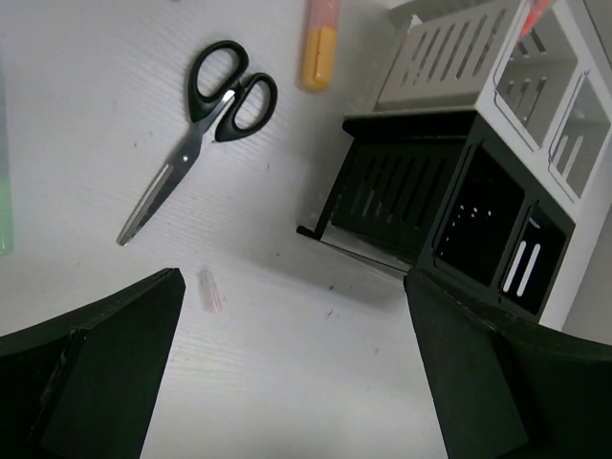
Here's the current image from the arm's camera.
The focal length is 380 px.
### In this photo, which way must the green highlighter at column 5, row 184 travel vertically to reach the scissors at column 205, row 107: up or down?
up

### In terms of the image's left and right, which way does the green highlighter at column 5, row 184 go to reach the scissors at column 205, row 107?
right

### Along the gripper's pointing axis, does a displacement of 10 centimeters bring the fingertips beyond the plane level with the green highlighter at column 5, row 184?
Yes

